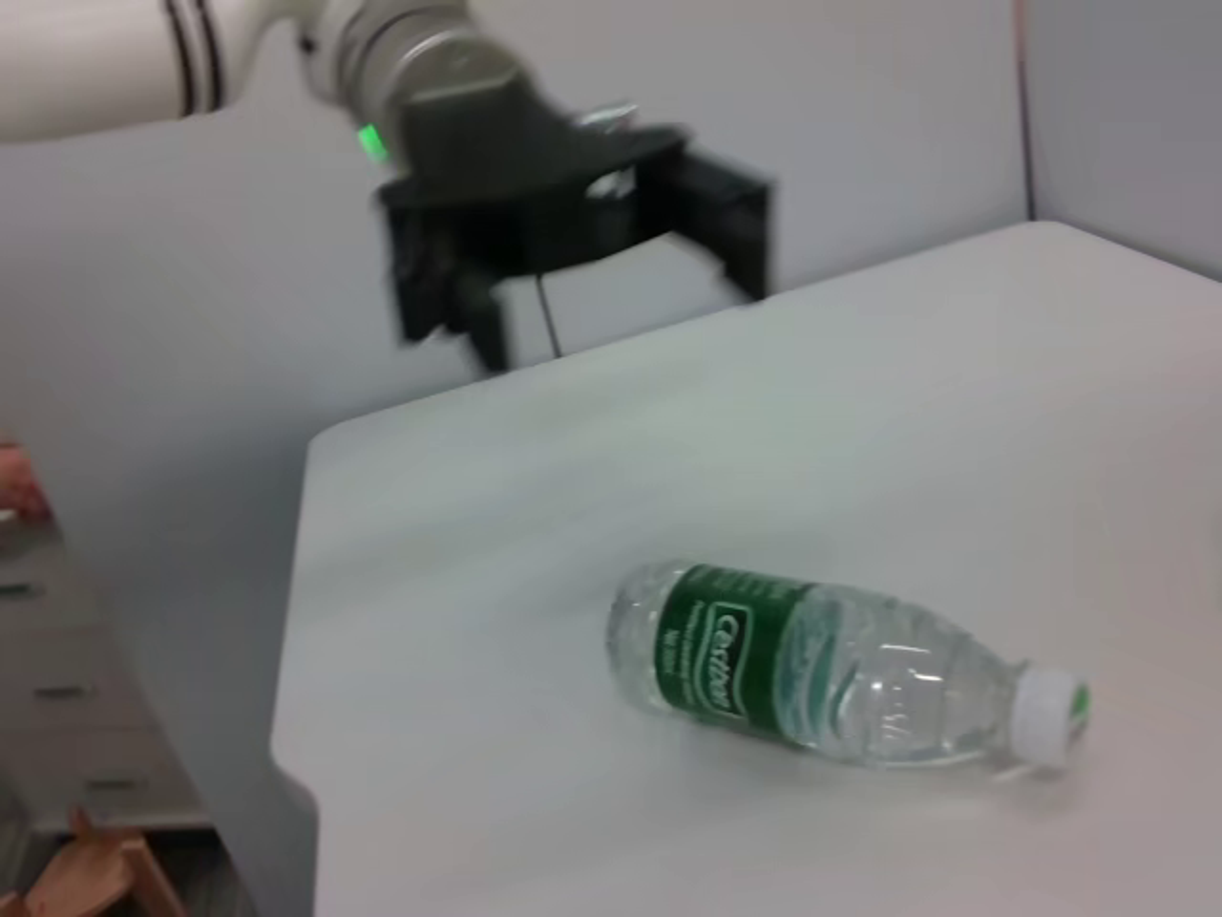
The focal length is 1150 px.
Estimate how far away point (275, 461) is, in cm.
89.0
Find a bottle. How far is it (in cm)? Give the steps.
Location: (846, 673)
Opposite edges: (614, 610), (1076, 736)
Size in the image = √((1076 - 614)² + (736 - 610)²) = 479 px
True size ≈ 17.4 cm
Depth = focal length × true size / size in the image = 1150 × 17.4 / 479 = 41.8 cm
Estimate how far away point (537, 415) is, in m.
0.803
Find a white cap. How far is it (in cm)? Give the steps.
Location: (1051, 711)
Opposite edges: (1038, 765), (1058, 670)
Size in the image = √((1058 - 1038)² + (765 - 670)²) = 97 px
True size ≈ 3.2 cm
Depth = focal length × true size / size in the image = 1150 × 3.2 / 97 = 37.9 cm
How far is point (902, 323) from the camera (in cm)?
80.3
